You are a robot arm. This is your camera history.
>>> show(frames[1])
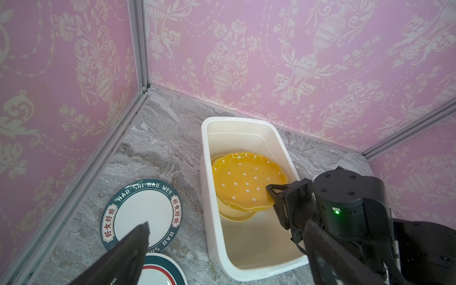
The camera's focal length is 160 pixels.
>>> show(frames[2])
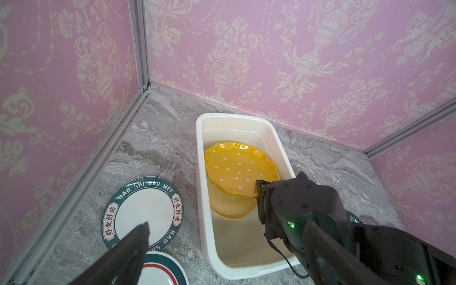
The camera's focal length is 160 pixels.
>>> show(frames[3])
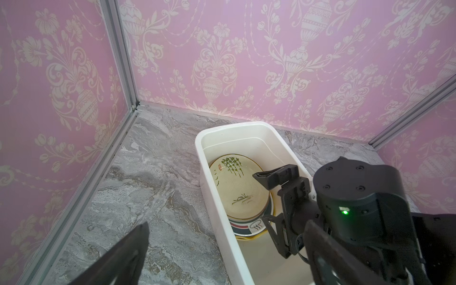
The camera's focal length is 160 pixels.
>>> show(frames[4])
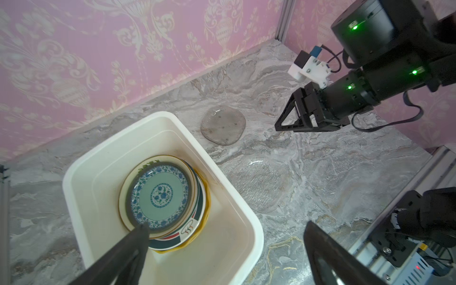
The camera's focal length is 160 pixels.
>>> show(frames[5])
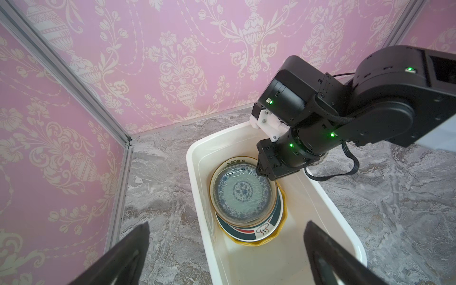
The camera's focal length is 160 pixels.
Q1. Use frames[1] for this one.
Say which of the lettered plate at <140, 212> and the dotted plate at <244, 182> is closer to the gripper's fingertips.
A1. dotted plate

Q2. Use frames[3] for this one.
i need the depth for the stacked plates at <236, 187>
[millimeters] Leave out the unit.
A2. 451

